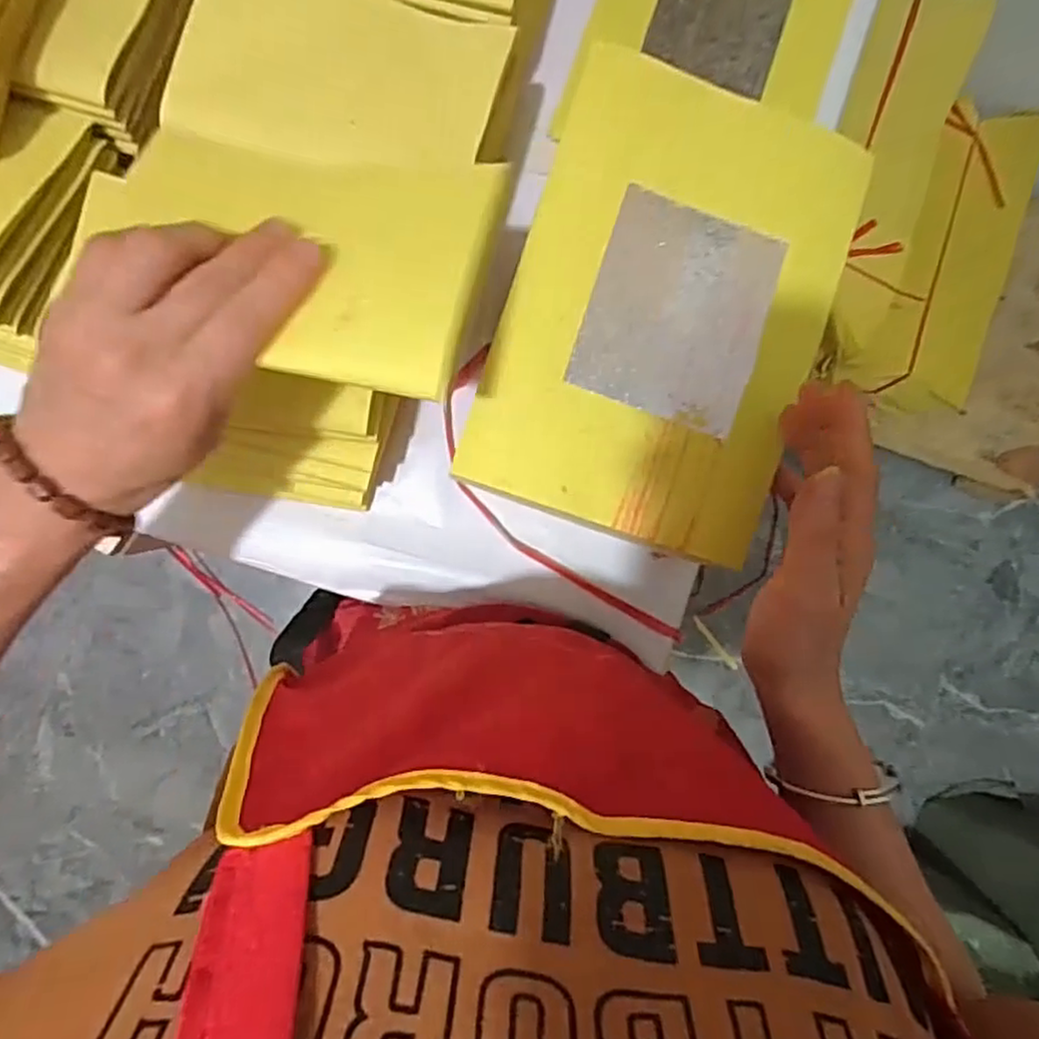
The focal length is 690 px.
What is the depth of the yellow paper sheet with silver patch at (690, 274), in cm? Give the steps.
Opposite edges: (743, 98), (600, 529)
True size ≈ 23.1 cm
Size in pixels = √((743 - 600)² + (529 - 98)²) = 454 px
Depth = focal length · true size / size in pixels = 690 · 23.1 / 454 = 35.1 cm
